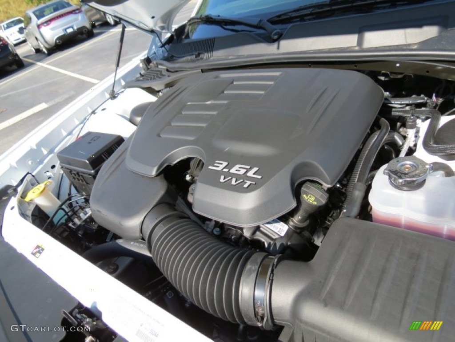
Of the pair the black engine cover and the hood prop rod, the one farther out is the hood prop rod.
